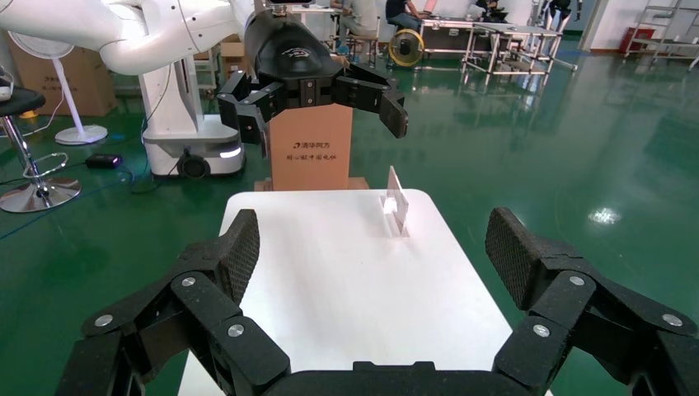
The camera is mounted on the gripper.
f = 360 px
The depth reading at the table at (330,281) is 784 millimeters.
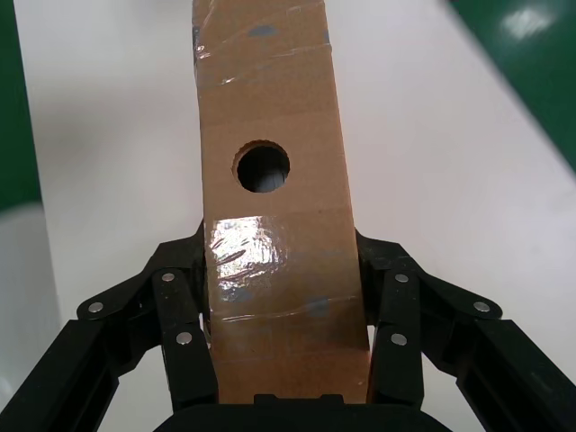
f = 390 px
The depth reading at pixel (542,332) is 406 millimeters.
